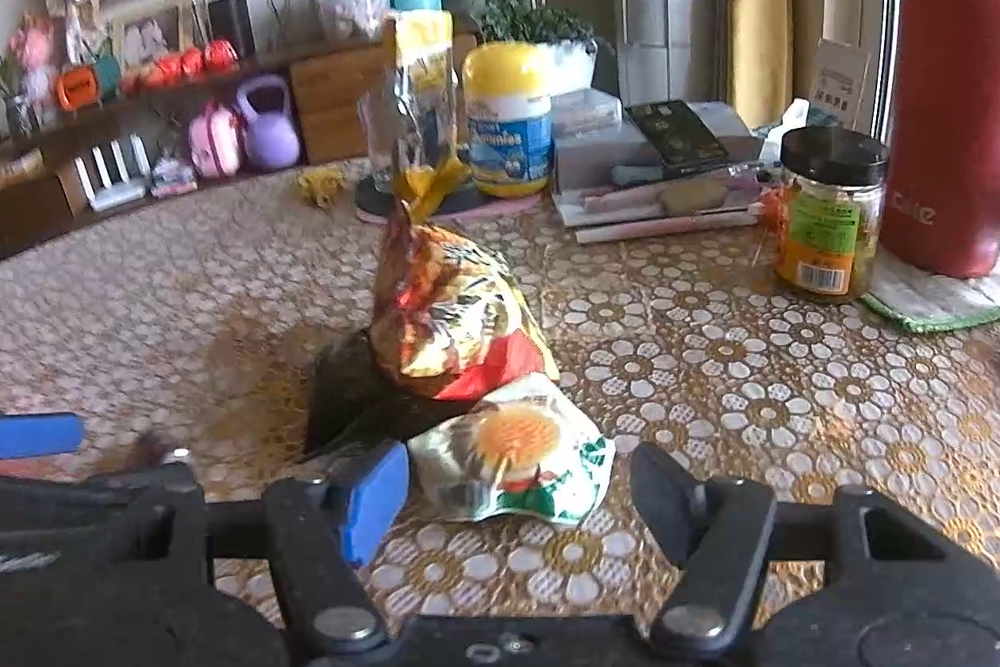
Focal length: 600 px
> If you read the photo like a line of Hebrew text, does the tall red bottle at (968,58) come after or before the middle?
before
> Facing the camera, which way do I nudge the yellow-lidded jar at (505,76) so it gets nearer the tall red bottle at (968,58), my right or left?
left
> Would the tall red bottle at (968,58) take up less of the picture if it were relocated to the yellow-lidded jar's position?
yes
